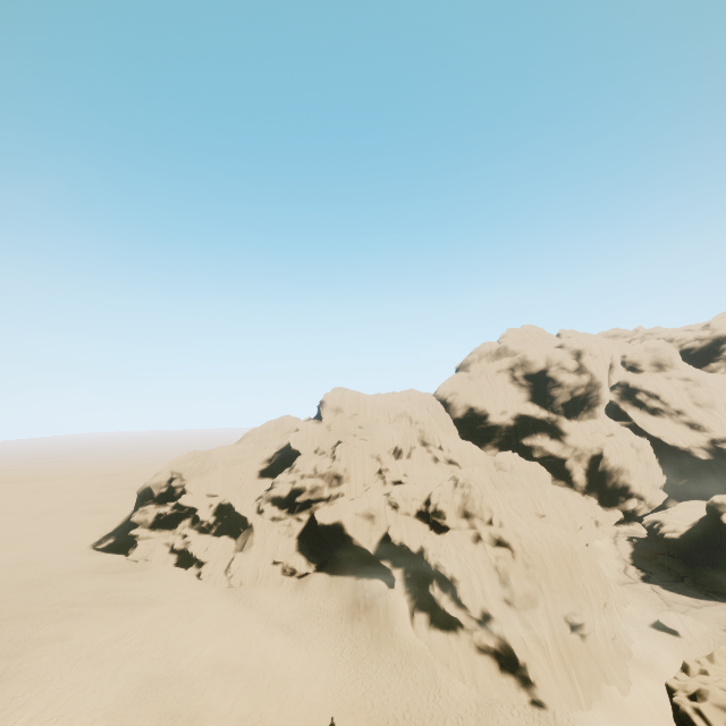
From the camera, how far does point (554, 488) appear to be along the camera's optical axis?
6072 cm

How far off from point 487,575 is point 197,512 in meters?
47.1

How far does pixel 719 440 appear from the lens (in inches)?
3002

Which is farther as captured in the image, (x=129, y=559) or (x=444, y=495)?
(x=129, y=559)

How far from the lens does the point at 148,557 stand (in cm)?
5694

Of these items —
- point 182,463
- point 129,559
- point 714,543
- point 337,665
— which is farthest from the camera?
point 182,463

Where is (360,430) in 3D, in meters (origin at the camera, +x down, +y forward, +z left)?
(11.34, 60.97, 0.48)

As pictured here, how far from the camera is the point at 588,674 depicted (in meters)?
28.1

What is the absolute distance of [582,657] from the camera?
29312 millimetres

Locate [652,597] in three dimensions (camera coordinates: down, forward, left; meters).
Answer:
(29.08, 45.06, -35.98)

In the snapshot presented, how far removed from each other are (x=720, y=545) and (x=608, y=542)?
16201 millimetres

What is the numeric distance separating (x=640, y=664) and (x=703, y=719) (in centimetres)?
2654

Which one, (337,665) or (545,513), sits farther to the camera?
(545,513)

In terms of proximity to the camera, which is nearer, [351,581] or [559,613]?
[559,613]

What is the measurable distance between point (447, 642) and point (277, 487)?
1310 inches

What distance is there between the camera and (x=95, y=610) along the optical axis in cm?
3559

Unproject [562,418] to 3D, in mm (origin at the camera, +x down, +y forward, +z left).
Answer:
(11812, 77938, -42744)

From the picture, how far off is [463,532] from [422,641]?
11661 mm

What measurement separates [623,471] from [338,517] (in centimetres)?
5987

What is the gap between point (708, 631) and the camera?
38.1 meters

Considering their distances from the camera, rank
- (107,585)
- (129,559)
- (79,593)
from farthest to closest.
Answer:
(129,559), (107,585), (79,593)

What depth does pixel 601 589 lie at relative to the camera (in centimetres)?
3247

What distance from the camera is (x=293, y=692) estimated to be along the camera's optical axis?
2617cm
